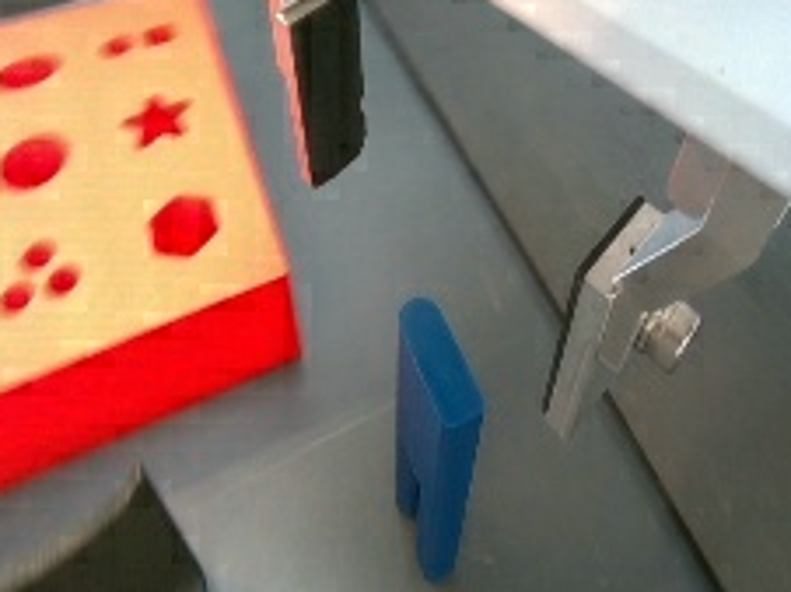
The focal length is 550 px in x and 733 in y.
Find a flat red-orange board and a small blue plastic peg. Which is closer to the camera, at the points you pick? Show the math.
Flat red-orange board: pixel (131, 341), depth ≈ 24.0 cm
Small blue plastic peg: pixel (435, 432), depth ≈ 17.2 cm
Compare the depths: 17.2 < 24.0
Closer to the camera: small blue plastic peg
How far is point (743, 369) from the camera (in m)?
0.241
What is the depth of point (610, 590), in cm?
24.5
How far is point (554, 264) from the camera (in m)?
0.311
